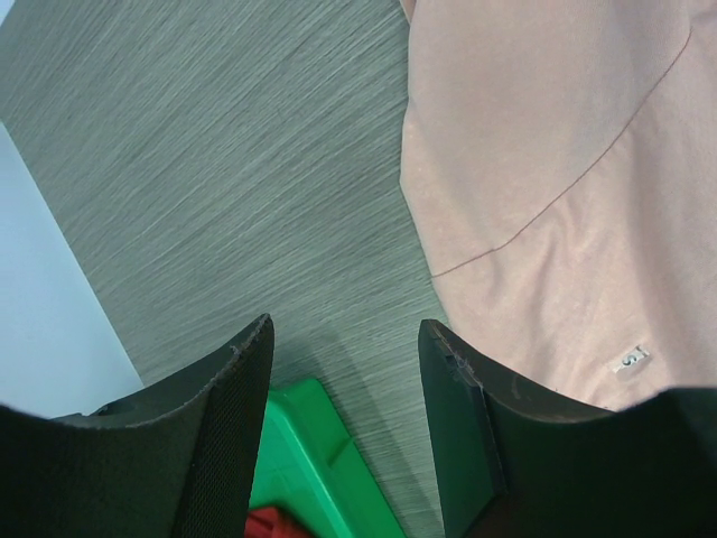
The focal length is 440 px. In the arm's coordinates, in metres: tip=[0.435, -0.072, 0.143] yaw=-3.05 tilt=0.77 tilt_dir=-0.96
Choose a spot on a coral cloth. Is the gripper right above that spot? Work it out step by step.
Coral cloth: at (558, 161)
Where the gripper would land: (443, 258)
Error right in the image ~ 0.058 m
Error up in the image ~ 0.056 m
Image right, in the arm's axes = (cos(yaw), sin(yaw)) = (cos(-3.05), sin(-3.05)) = (-0.996, -0.091)
Image up, in the arm's axes = (-sin(yaw), cos(yaw)) = (0.091, -0.996)
Move = error right * image right + error up * image up = 0.058 * (-0.996, -0.091) + 0.056 * (0.091, -0.996) = (-0.053, -0.061) m
Target = tip + move = (0.435, -0.072) + (-0.053, -0.061) = (0.382, -0.133) m
Distance to move = sqrt((-0.053)**2 + (-0.061)**2) = 0.081 m
Lined up (within 0.02 m)? 0.081 >= 0.02, so no
